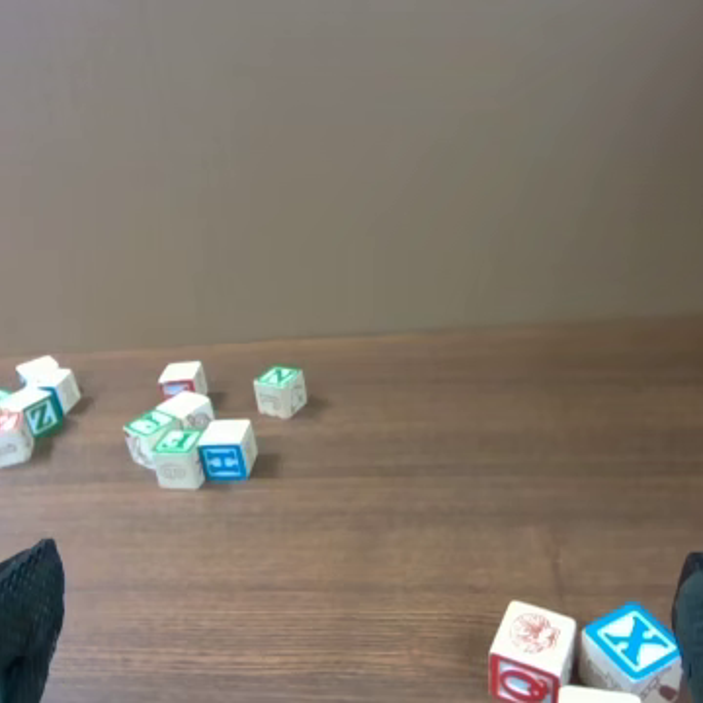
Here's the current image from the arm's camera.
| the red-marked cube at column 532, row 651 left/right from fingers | right: 67 mm |
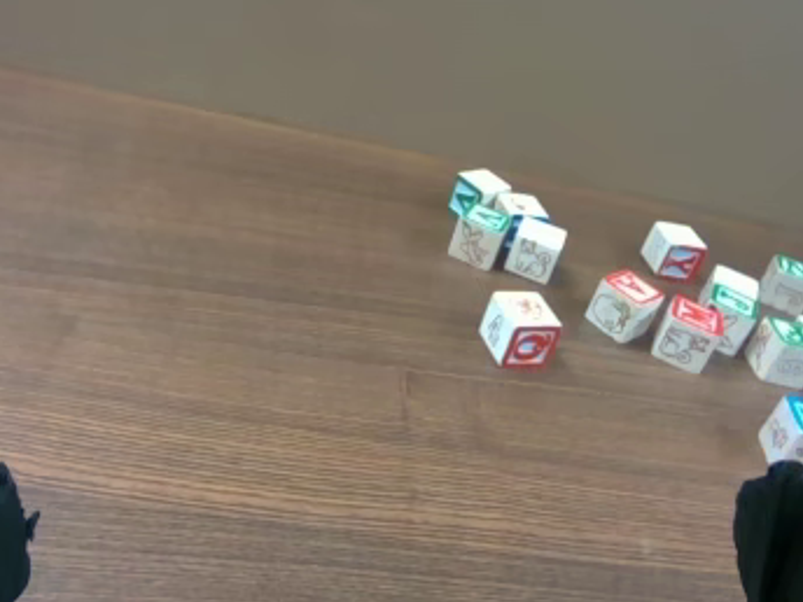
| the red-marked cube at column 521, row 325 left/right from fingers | right: 69 mm |
